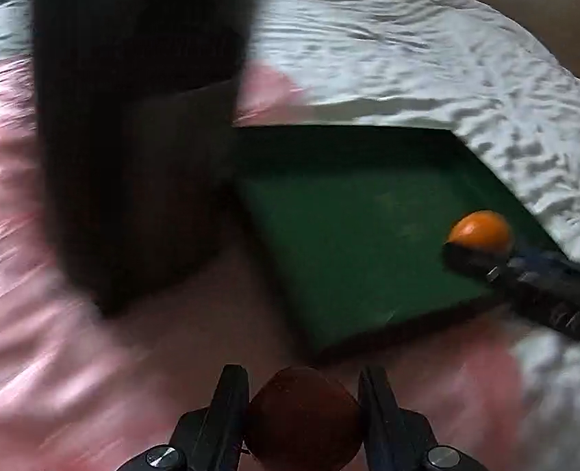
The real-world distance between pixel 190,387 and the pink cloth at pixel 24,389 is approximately 3.7 inches.
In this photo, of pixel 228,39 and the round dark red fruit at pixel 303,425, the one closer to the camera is the round dark red fruit at pixel 303,425.
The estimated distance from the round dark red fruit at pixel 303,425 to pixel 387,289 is 9.3 inches.
